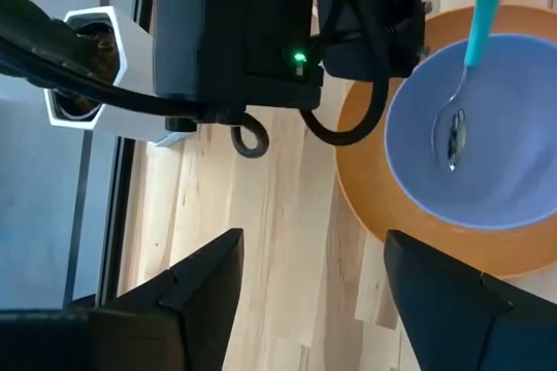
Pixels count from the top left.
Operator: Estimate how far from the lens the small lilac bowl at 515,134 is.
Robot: about 30.1 cm
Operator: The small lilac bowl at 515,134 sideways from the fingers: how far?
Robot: right by 19.4 cm
